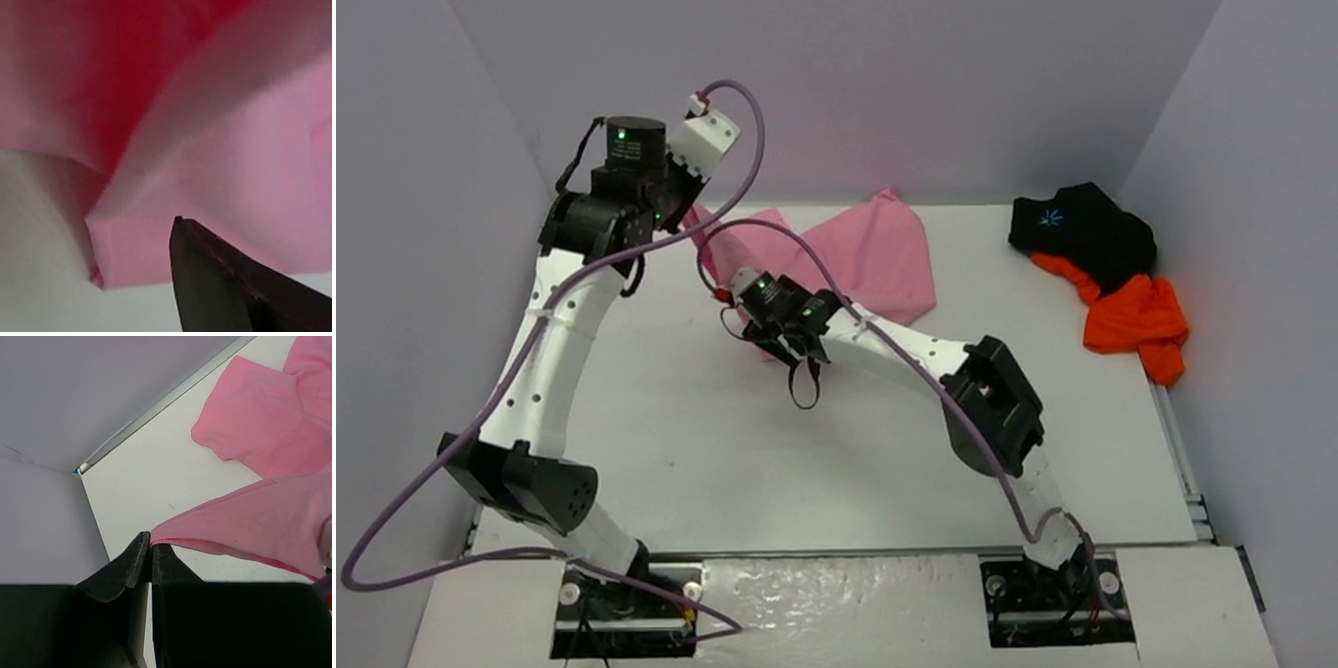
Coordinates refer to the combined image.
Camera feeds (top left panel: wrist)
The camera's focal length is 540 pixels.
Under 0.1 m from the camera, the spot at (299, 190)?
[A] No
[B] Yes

[A] No

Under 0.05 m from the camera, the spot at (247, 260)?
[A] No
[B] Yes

[A] No

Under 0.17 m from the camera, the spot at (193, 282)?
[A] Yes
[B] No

[A] Yes

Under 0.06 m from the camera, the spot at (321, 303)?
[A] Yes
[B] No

[B] No

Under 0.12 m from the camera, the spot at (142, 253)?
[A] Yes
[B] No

[B] No

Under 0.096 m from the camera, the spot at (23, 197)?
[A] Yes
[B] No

[B] No

